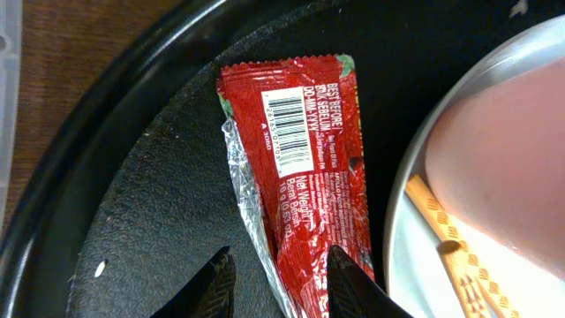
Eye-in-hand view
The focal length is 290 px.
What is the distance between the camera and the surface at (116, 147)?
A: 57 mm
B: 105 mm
B
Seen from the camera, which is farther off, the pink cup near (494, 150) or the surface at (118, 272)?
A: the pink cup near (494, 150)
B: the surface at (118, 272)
B
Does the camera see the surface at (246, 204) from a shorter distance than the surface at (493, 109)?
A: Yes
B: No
B
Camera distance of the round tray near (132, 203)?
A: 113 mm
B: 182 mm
A
